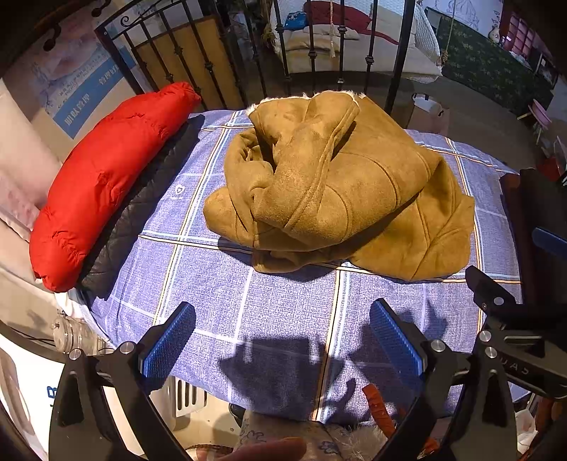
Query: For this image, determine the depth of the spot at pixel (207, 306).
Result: 0.346 meters
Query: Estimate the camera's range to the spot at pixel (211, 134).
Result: 0.505 meters
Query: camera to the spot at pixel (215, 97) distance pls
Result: 0.907 meters
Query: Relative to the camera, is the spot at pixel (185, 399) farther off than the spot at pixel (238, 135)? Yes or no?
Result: Yes
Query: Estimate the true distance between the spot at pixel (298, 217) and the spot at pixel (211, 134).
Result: 0.448 meters
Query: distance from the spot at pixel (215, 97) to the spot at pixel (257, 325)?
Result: 1.074 meters
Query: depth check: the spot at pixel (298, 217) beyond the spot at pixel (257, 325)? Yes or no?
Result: No
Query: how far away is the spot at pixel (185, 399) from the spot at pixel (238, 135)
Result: 1.007 meters
